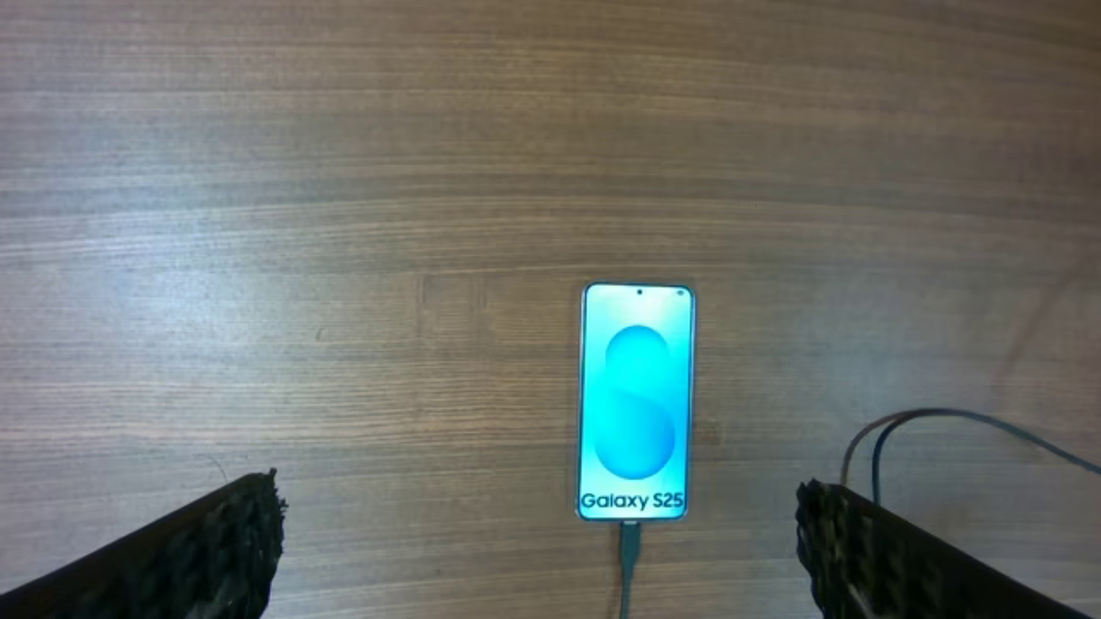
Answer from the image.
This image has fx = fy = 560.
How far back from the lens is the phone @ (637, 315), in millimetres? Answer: Roughly 347 millimetres
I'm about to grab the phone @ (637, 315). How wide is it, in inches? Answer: Roughly 2.7 inches
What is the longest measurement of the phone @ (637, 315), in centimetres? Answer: Roughly 14.6 centimetres
